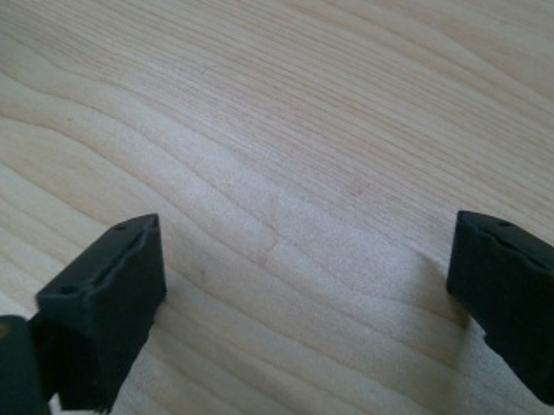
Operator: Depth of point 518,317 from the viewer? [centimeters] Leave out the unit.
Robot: 6.8
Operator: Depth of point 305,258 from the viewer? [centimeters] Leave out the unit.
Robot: 10.7
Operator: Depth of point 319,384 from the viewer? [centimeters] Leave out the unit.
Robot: 9.2
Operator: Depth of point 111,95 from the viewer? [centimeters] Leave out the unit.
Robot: 13.4
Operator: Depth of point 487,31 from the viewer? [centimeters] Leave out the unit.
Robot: 15.3
